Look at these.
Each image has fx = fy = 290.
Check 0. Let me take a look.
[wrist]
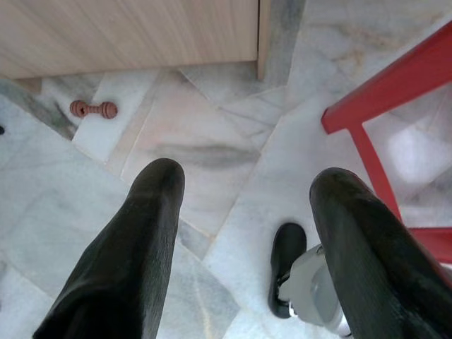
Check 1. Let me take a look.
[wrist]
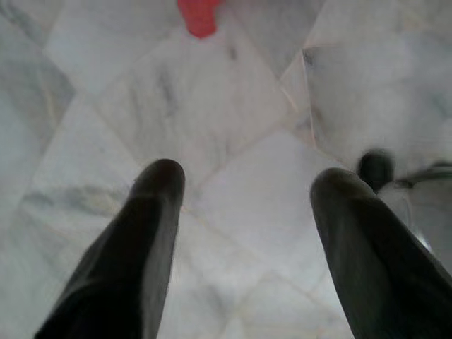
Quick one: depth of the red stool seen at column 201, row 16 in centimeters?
Approx. 53.7 cm

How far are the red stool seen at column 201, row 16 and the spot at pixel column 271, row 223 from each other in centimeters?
Approx. 45.6 cm

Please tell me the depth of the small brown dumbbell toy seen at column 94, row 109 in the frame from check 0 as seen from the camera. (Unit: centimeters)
Approx. 68.9 cm

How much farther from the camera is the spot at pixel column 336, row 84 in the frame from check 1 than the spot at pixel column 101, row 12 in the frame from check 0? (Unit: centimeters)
18.7 cm

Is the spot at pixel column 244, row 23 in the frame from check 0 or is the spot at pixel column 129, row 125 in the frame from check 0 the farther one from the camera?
The spot at pixel column 129, row 125 in the frame from check 0

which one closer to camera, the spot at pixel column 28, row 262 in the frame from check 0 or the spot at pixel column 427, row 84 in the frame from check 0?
The spot at pixel column 427, row 84 in the frame from check 0

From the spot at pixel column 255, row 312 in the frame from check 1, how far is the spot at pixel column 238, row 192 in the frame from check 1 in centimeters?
Approx. 30.2 cm

